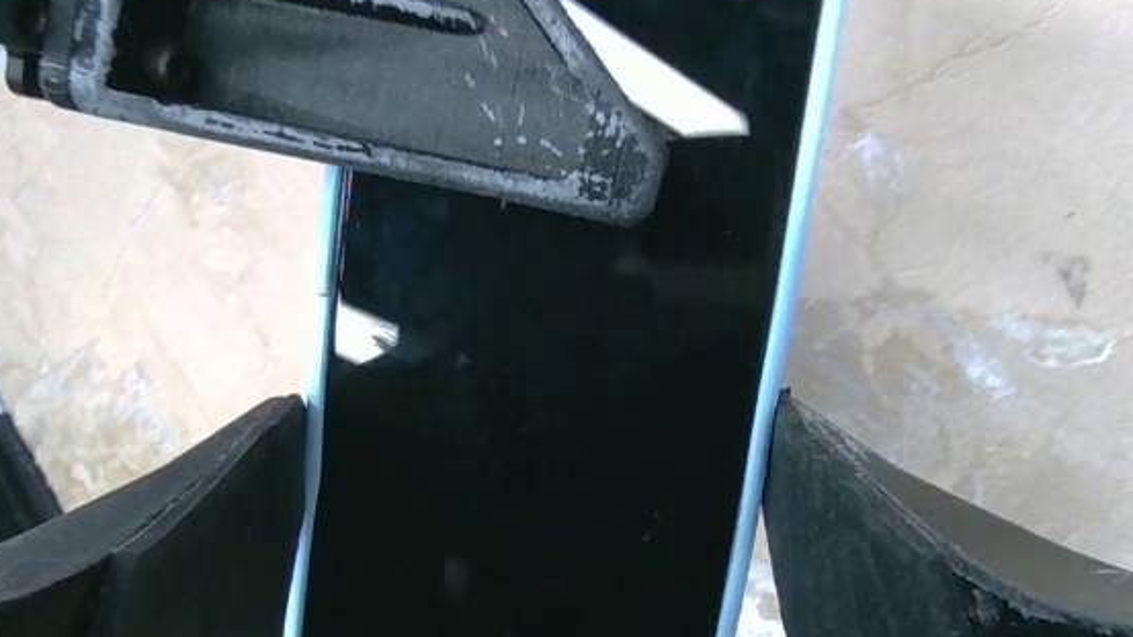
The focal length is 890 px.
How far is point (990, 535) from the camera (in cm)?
8.7
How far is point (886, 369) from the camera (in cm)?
27.1
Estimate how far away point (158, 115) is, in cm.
12.2
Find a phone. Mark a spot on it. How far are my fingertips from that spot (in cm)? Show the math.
Where the fingertips would meet: pixel (531, 467), depth ≈ 14.8 cm
Phone: pixel (548, 384), depth ≈ 13.5 cm
Ahead = object depth - fingertip depth = 13.5 - 14.8 = -1.3 cm
Right of the fingertips ≈ 0.3 cm
Down from the fingertips ≈ -1.5 cm
Total distance = √(ahead² + right² + down²) = √((-1.3)² + 0.3² + (-1.5)²) = 2.0 cm
